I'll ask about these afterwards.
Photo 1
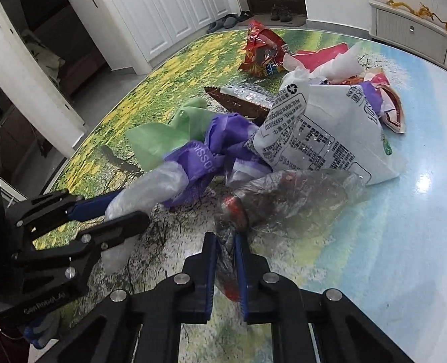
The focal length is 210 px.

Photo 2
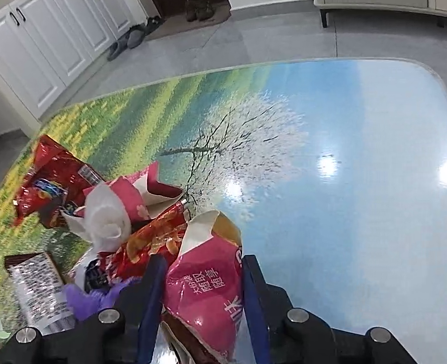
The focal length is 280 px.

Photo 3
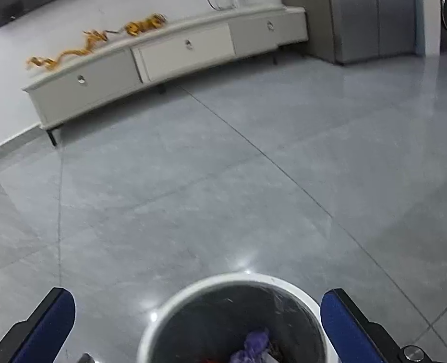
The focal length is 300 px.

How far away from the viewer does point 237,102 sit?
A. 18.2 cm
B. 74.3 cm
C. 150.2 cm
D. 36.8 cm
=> C
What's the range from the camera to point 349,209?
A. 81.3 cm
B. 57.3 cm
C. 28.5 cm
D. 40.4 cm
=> A
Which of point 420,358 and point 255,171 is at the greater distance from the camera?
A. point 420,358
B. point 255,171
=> B
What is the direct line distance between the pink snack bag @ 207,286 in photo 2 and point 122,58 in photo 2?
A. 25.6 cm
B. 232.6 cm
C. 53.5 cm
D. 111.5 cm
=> B
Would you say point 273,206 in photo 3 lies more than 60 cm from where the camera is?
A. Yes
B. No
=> A
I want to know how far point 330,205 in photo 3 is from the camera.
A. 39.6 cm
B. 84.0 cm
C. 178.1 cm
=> B
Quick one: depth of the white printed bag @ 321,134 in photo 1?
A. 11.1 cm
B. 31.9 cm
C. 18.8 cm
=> A
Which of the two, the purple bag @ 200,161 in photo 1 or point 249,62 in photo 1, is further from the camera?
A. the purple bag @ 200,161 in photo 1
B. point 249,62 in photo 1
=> B
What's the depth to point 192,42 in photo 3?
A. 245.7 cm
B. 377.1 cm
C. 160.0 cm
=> C
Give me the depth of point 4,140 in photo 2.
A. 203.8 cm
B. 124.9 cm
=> A
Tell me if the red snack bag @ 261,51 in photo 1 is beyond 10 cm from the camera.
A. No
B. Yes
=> B
